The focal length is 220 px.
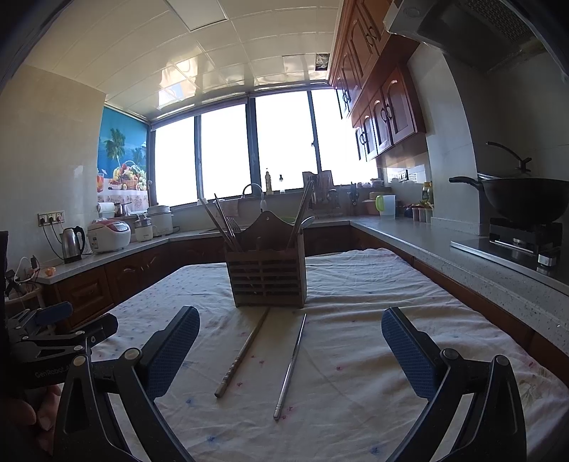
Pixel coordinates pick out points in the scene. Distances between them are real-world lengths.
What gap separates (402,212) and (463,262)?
1334 millimetres

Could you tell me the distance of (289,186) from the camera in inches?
86.61

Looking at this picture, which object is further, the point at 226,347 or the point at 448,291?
the point at 448,291

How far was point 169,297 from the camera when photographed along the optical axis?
49.3cm

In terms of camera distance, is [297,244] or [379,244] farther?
[379,244]

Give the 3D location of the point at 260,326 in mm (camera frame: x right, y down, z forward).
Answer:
(-48, 138, 347)

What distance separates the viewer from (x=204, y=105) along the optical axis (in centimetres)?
208.5

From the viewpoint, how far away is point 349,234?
1503 mm

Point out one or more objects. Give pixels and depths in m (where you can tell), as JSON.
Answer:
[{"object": "wooden utensil holder", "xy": [267, 274], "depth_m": 0.407}, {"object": "black wok", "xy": [523, 197]}]

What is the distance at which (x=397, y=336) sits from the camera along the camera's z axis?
8.4cm

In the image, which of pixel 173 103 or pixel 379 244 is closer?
pixel 379 244

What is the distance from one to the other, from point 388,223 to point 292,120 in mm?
1637

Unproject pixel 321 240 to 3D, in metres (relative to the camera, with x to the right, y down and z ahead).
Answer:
(0.228, -0.028, 1.531)

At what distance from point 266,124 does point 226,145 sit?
1.637ft

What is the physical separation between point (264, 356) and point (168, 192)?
103.08 inches

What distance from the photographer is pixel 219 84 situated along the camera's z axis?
178.8 cm

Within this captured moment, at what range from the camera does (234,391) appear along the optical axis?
0.200 metres

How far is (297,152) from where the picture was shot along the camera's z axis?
7.084ft
